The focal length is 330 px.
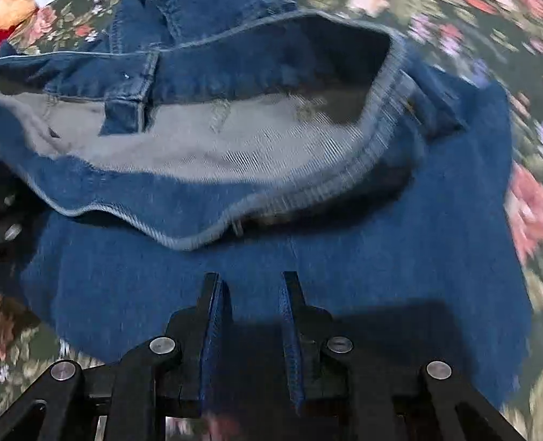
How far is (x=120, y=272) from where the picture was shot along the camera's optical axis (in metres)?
0.14

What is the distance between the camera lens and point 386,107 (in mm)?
118

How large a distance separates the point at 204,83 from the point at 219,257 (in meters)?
0.11

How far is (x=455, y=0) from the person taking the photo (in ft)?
0.59

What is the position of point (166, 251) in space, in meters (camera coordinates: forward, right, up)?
(0.142, -0.046, -0.014)

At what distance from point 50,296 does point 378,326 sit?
6.27 inches

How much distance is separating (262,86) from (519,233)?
17.0 centimetres

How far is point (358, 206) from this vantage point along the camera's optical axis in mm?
136

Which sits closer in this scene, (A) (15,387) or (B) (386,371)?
(B) (386,371)

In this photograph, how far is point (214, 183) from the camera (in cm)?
15.1

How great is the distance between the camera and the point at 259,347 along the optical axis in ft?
0.40

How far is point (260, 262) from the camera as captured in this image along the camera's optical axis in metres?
0.13

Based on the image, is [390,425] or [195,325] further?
[195,325]

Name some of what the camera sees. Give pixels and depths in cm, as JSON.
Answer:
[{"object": "flowered bedspread", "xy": [490, 48], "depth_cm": 17.1}]

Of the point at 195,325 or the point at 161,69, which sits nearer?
the point at 195,325

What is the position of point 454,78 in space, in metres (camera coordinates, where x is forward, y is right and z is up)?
(0.160, 0.110, 0.081)

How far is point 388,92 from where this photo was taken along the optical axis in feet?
0.38

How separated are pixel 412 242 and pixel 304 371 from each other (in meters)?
0.07
